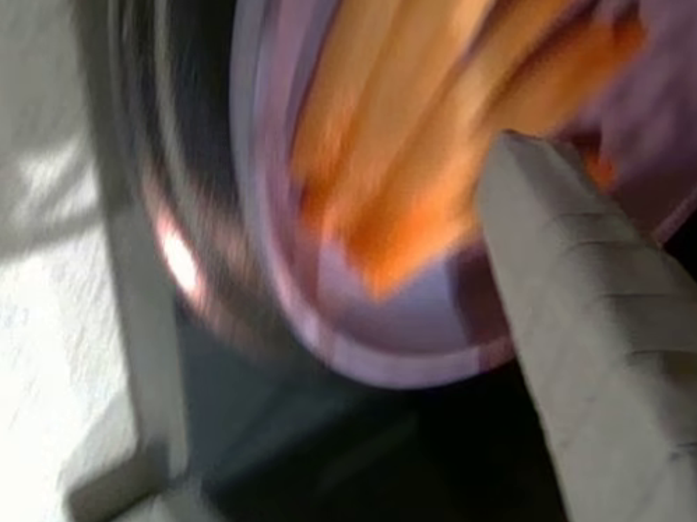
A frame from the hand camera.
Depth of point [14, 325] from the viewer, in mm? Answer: 255
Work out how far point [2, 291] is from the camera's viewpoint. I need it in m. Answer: 0.24
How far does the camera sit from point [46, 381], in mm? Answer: 278
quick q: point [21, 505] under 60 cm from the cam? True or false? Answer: True
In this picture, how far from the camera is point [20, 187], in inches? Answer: 9
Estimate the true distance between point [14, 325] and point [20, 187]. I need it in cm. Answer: 5
